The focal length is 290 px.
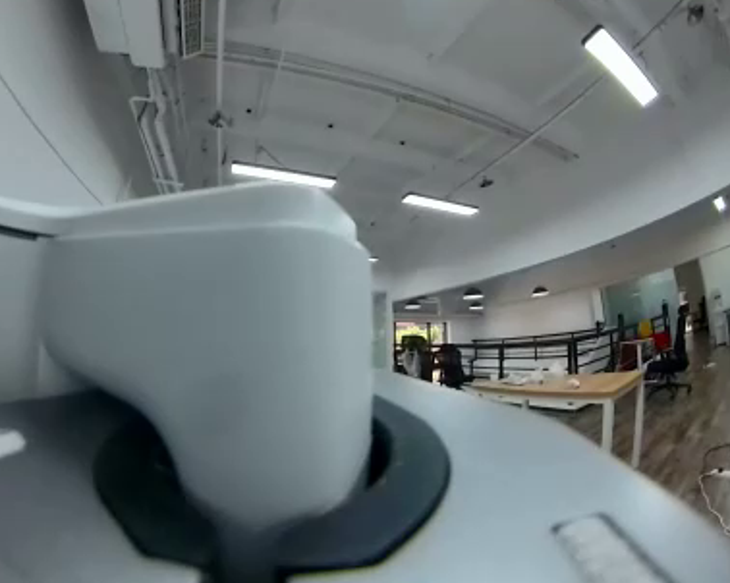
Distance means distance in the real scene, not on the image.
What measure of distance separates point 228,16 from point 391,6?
1214 mm

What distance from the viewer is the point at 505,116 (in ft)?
8.970

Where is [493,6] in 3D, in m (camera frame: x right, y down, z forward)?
(1.091, -1.914, 1.487)

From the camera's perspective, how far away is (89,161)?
148.2cm

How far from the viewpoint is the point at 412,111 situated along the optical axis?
2776mm

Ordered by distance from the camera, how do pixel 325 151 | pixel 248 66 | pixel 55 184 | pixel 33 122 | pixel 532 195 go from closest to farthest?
pixel 33 122 < pixel 55 184 < pixel 248 66 < pixel 325 151 < pixel 532 195

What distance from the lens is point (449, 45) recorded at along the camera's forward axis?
6.059 feet

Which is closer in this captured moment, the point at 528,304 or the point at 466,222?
the point at 466,222

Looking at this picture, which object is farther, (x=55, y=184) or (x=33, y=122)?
(x=55, y=184)

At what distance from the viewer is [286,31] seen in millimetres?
1567

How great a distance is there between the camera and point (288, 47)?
1.699m

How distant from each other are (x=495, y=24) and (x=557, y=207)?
2.797m

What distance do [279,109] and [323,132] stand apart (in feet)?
2.095

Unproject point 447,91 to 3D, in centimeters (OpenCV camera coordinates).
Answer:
(86.6, -178.4, 236.0)

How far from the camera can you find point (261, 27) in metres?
1.493

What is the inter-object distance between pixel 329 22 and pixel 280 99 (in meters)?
1.091

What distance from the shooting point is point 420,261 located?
6.434m

